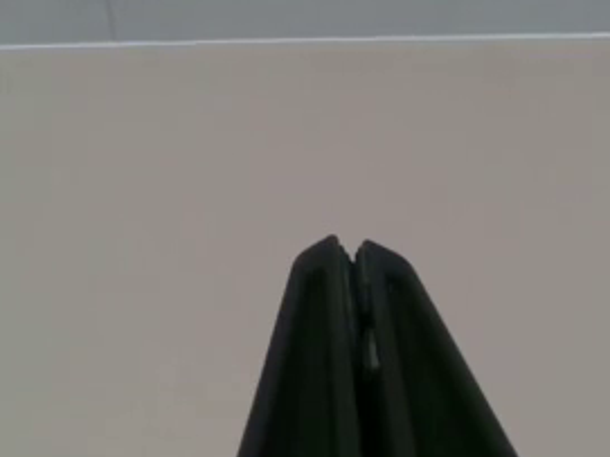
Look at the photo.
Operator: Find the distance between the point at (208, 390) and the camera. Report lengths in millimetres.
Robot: 383 millimetres
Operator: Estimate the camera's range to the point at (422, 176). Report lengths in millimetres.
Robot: 531 millimetres
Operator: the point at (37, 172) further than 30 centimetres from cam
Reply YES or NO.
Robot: YES
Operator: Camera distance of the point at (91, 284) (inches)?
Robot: 17.7 inches
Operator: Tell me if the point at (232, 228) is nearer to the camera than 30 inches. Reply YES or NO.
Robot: YES
